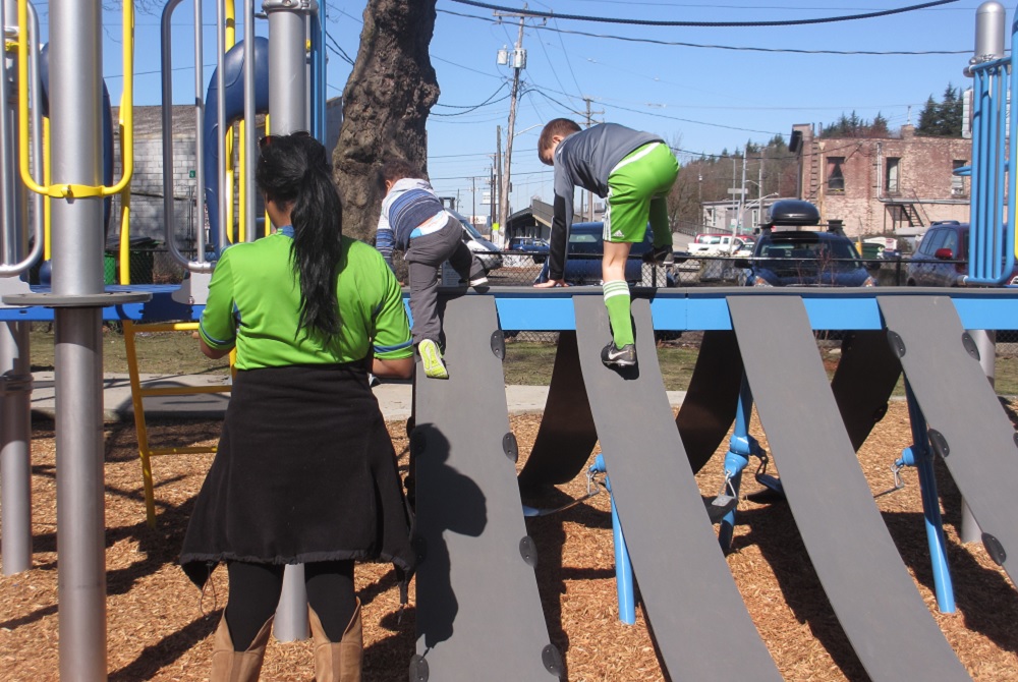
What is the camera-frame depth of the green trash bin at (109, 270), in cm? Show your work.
Opposite edges: (110, 252), (110, 285)
Real size across the line of sight ≈ 29.9 cm
Size in the image = 285 - 252 = 33 px
Focal length ≈ 950 px
Distance from the camera = focal length × real size / size in the image = 950 × 29.9 / 33 = 860.8 cm
